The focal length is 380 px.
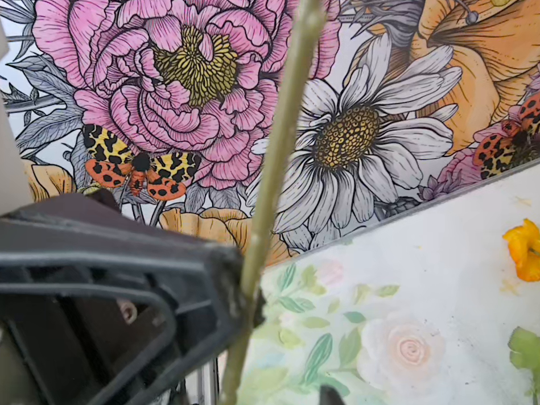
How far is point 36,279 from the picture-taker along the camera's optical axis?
84 millimetres

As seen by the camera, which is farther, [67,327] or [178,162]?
[178,162]

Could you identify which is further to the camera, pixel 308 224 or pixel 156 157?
pixel 308 224

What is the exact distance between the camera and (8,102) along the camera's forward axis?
44.3 cm

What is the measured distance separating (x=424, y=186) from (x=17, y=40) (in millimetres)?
590

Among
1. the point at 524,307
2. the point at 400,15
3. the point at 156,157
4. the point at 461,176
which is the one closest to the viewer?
the point at 524,307

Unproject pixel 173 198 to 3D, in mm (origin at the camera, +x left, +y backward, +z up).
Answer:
(144, -559, 6)

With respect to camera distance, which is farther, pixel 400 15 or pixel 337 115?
pixel 337 115

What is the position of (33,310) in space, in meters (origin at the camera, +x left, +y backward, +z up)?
(0.062, -0.098, -0.026)

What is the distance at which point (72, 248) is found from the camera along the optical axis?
82 millimetres

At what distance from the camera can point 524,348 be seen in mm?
382

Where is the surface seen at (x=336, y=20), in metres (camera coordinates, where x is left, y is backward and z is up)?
(-0.079, -0.456, 0.204)

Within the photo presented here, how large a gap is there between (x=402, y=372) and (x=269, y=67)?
364mm

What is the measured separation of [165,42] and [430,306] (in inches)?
16.94

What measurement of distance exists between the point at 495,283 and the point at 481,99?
243 millimetres

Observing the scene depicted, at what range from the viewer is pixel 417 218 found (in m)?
0.57

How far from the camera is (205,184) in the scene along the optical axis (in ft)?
1.82

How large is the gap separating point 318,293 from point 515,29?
414 mm

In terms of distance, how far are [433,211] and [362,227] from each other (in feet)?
0.41

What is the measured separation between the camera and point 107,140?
1.613ft

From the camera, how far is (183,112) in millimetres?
487

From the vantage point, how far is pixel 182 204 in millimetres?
569

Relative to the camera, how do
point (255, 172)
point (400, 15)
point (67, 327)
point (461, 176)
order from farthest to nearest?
1. point (461, 176)
2. point (255, 172)
3. point (400, 15)
4. point (67, 327)
